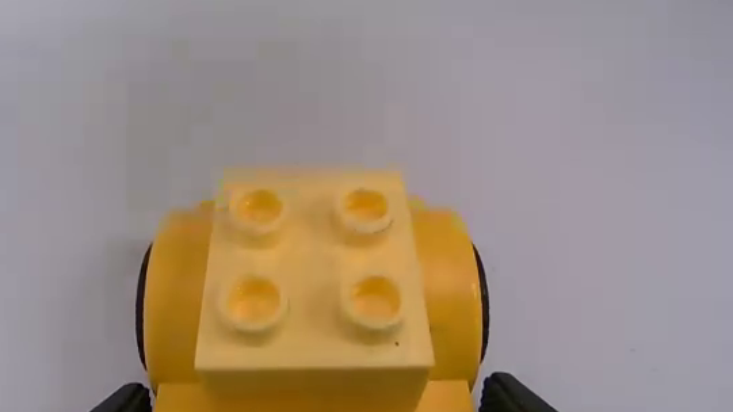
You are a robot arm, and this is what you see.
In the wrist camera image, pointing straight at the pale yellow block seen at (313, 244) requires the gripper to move up.
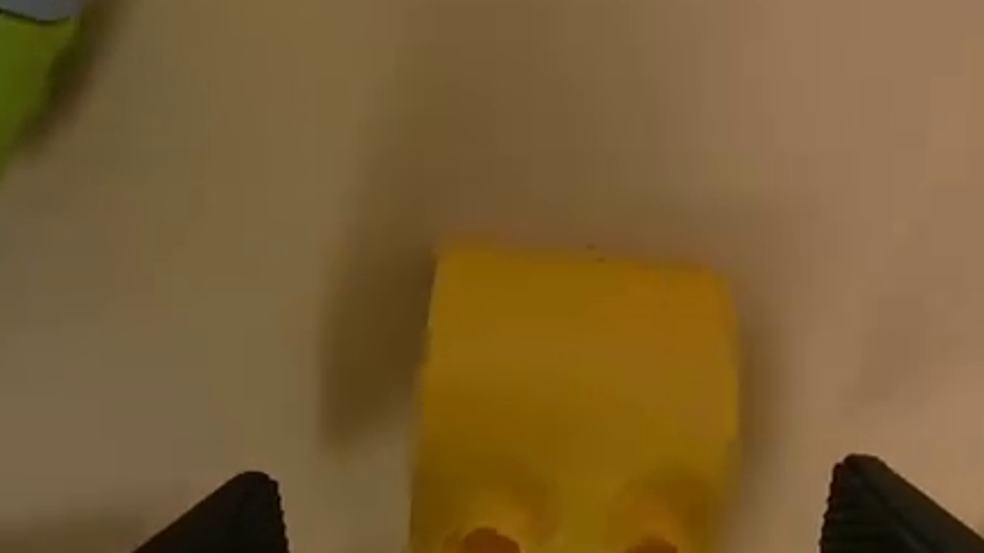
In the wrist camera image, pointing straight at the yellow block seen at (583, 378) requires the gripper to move up.
